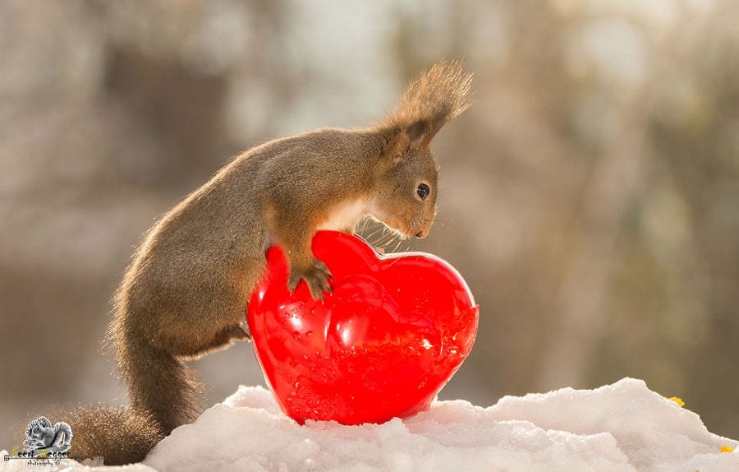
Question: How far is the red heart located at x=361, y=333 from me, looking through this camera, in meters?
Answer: around 0.700 meters

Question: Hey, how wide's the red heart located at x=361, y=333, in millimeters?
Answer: around 120 millimeters

